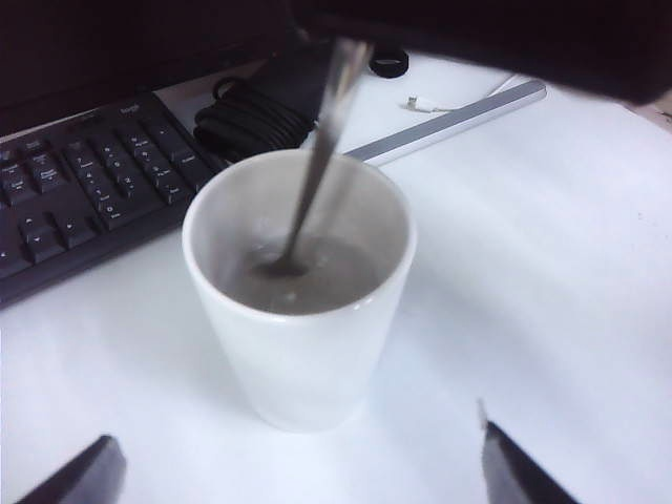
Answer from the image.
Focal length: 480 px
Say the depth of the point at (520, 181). Approx. 378 millimeters.
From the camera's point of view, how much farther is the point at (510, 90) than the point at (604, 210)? Approx. 84 millimeters.
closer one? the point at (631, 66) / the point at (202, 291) The point at (631, 66).
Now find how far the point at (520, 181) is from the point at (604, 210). Approx. 64 millimeters.
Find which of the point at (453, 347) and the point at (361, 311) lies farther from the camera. The point at (453, 347).
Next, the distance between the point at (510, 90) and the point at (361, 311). Approx. 367 millimeters.
